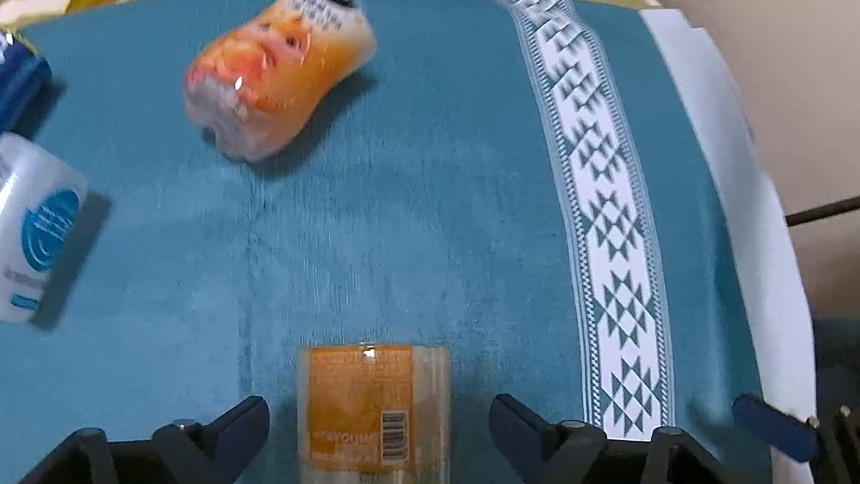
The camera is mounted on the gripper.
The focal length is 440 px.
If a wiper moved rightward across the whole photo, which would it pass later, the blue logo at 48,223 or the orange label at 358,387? the orange label
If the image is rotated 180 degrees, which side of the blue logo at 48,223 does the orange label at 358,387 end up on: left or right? left
